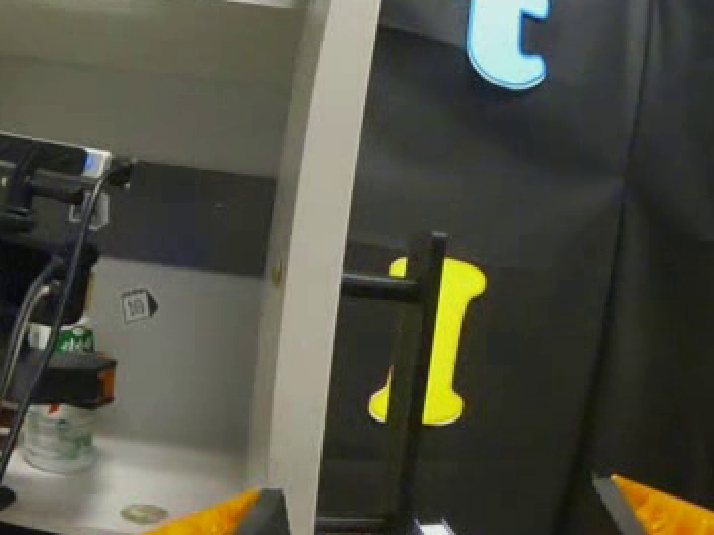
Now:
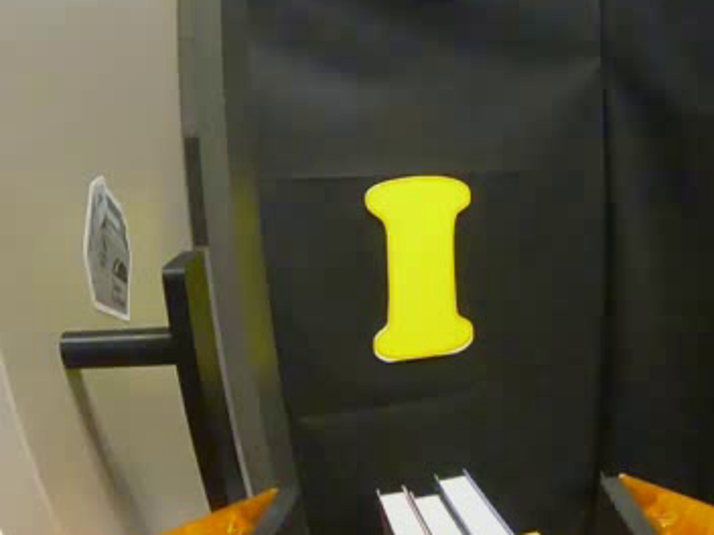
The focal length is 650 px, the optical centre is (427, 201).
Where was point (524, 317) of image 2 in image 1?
[511, 402]
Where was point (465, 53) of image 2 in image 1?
[504, 154]
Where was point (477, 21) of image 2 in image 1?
[521, 126]
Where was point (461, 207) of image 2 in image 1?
[475, 294]
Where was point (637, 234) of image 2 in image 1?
[629, 341]
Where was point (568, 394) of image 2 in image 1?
[535, 481]
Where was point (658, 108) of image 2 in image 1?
[669, 228]
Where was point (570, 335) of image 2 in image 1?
[548, 426]
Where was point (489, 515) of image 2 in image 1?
out of view
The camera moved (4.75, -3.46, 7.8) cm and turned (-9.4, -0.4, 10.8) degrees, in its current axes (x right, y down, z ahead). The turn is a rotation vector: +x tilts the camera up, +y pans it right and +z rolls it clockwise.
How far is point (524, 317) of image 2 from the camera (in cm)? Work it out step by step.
In image 1: (511, 402)
Lens distortion: too large to triangulate
Estimated depth: about 107.7 cm
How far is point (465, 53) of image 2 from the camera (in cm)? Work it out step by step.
In image 1: (504, 154)
Lens distortion: too large to triangulate
Estimated depth: about 104.9 cm
